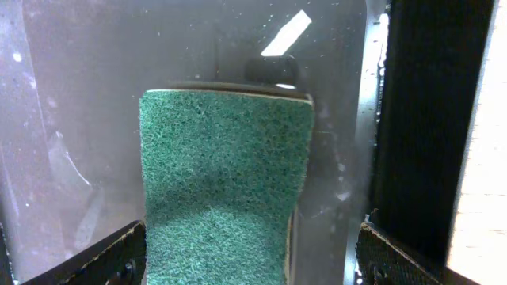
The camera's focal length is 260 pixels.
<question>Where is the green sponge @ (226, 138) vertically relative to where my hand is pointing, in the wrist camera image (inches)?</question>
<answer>1.5 in up.</answer>
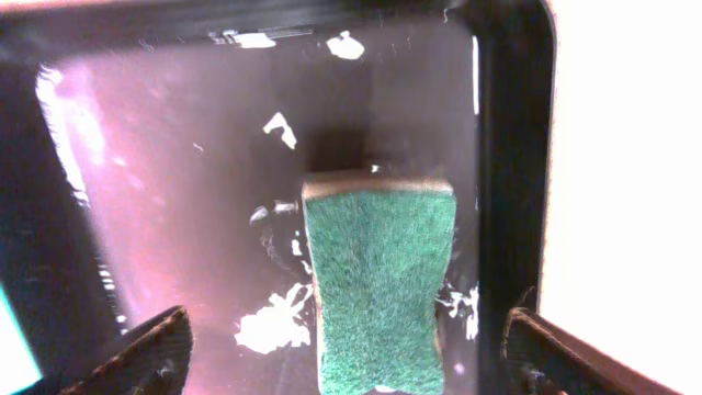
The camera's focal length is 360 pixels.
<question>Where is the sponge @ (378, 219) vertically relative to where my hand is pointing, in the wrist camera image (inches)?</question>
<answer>0.5 in up.</answer>
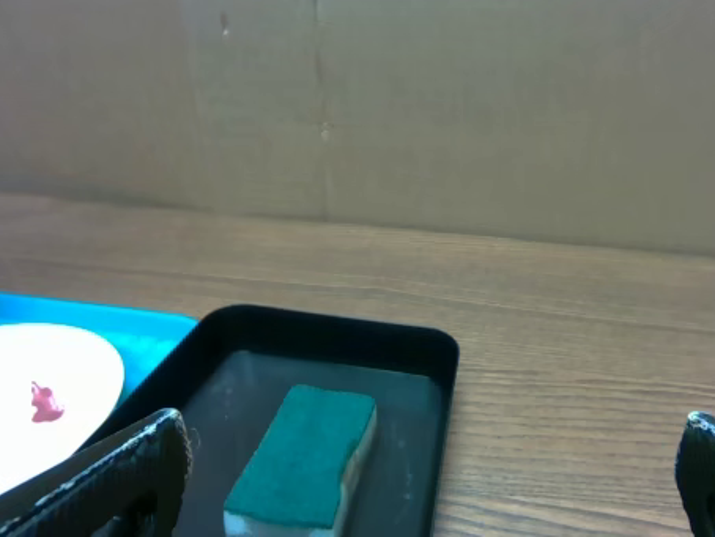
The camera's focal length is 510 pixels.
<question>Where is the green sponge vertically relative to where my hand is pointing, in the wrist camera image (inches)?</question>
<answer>5.7 in down.</answer>
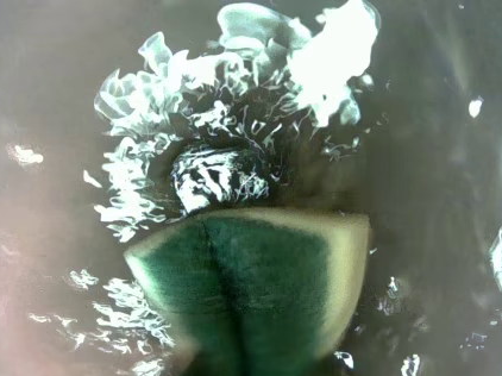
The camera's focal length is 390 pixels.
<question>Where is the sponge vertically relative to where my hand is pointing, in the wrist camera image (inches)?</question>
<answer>0.9 in up.</answer>
